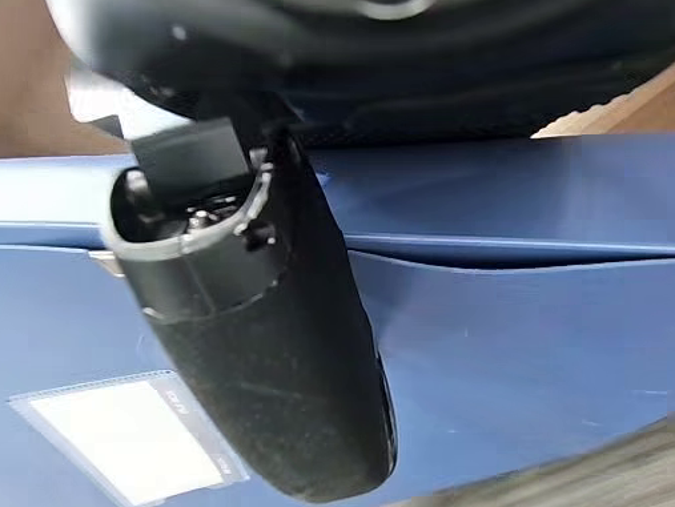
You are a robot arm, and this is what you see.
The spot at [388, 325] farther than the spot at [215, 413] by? Estimated 2.1 centimetres.
